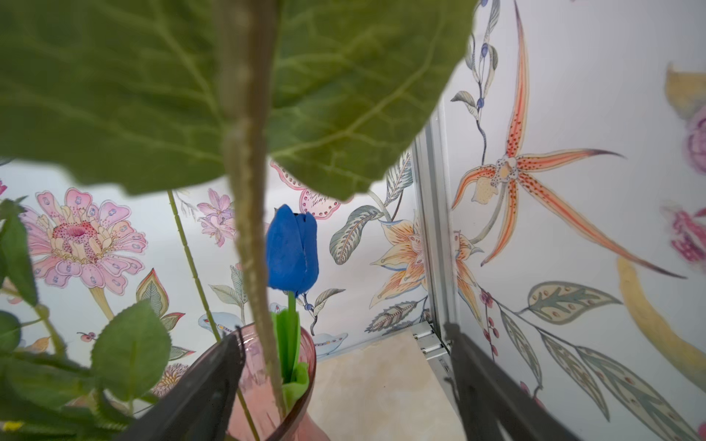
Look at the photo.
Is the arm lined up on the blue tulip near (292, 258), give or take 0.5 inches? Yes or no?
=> No
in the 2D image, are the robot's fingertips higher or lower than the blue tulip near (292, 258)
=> Lower
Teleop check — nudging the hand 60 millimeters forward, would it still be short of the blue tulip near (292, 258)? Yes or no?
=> No
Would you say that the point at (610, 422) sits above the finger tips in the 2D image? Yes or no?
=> No
